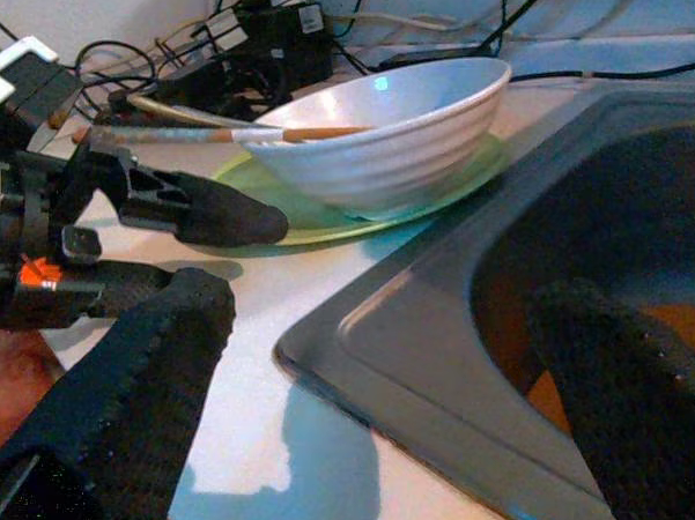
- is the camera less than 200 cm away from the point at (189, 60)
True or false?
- true
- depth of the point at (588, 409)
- 8.2 cm
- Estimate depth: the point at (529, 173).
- 32.0 cm
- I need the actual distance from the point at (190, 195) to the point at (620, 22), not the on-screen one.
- 45.2 cm
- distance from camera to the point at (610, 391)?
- 7.6 cm
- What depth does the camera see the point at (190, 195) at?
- 21.5 cm
